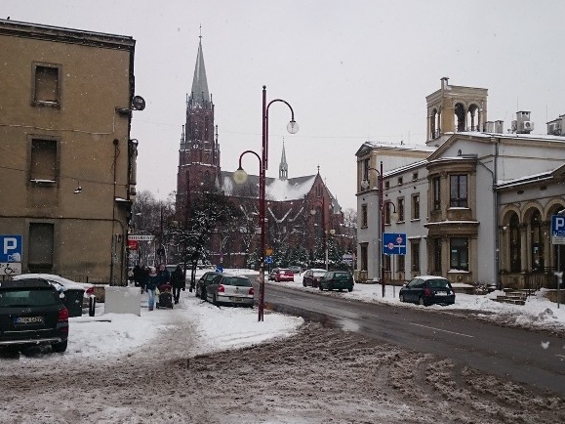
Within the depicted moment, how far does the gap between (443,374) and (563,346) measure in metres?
5.80

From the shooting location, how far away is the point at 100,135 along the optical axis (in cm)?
2880

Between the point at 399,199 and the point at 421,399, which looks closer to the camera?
the point at 421,399

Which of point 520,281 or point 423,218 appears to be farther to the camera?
point 423,218

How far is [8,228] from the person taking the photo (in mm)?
27516

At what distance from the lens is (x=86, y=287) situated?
75.5ft

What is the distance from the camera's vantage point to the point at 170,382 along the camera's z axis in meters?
10.7

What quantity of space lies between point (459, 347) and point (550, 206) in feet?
63.9

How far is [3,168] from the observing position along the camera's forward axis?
1089 inches

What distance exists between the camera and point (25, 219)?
2780 centimetres

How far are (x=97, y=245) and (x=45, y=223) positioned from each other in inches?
92.5

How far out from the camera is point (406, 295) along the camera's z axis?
31525 mm

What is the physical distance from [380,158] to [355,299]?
2050 centimetres

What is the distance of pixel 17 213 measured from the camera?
27669 millimetres

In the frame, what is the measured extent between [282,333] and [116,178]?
47.1 feet

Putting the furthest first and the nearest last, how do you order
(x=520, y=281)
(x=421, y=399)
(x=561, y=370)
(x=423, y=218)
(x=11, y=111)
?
(x=423, y=218), (x=520, y=281), (x=11, y=111), (x=561, y=370), (x=421, y=399)

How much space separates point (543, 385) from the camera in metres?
9.97

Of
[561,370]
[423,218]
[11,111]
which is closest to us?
[561,370]

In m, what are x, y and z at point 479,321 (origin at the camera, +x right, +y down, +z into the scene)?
(7.09, 3.95, 21.84)

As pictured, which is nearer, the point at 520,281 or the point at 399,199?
the point at 520,281

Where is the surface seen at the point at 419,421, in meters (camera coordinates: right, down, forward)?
(1.72, 2.64, 7.71)

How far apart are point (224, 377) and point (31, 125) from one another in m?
20.7

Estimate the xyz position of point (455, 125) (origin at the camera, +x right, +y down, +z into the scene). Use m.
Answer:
(14.99, -7.50, 52.98)
